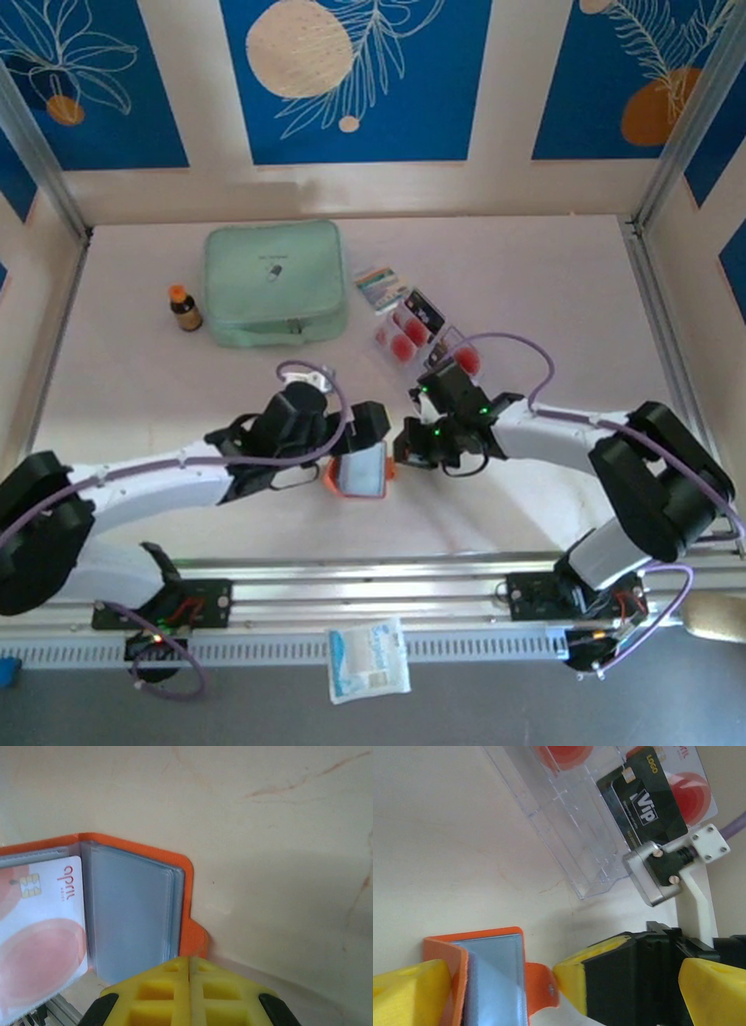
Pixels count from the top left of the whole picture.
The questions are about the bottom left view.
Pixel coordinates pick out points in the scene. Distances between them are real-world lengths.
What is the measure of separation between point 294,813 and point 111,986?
0.256 ft

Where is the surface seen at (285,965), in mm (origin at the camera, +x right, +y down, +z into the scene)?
(39, 31, 89)

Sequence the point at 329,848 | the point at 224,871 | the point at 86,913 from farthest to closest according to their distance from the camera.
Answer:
the point at 86,913 > the point at 224,871 > the point at 329,848

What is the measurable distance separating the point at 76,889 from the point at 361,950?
0.431ft

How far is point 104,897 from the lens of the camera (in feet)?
0.43

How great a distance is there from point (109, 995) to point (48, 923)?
77 mm

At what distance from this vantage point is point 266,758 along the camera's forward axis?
7.3 centimetres

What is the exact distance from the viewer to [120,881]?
0.398ft

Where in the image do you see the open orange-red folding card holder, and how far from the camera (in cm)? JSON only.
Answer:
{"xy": [185, 891], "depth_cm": 10.6}

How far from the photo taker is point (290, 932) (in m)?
0.08

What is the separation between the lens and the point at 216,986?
72mm

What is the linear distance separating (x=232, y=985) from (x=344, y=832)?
0.06 m

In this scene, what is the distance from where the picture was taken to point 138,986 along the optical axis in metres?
0.07

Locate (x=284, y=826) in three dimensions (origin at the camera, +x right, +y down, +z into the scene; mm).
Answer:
(33, -20, 75)

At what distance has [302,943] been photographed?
3.23 inches

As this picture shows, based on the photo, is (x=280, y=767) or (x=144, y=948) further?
(x=144, y=948)

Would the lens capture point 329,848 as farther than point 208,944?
No

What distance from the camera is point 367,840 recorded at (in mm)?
64
